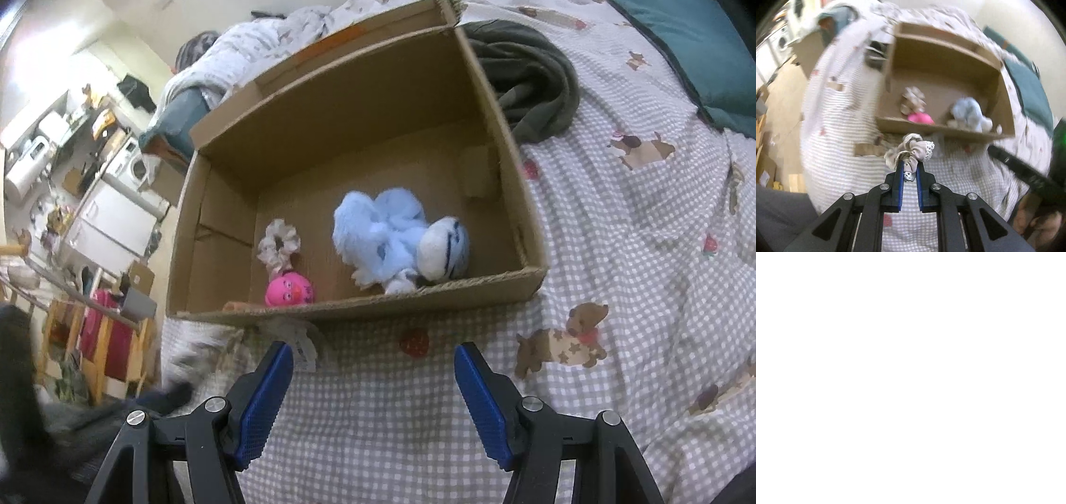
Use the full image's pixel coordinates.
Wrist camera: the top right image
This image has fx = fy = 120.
Can you tell if the spot at 914,154 is closer to the camera than the light blue plush at pixel 969,113? (yes/no) -> Yes
Can you tell if the pink ball toy at pixel 920,118 is closer to the camera than the cardboard box at pixel 930,130? (yes/no) -> No
Can you tell if the spot at 994,100 is closer to the camera than the spot at 898,221? (yes/no) -> No
Can you tell if the spot at 930,150 is closer to the camera than the spot at 914,63? (yes/no) -> Yes
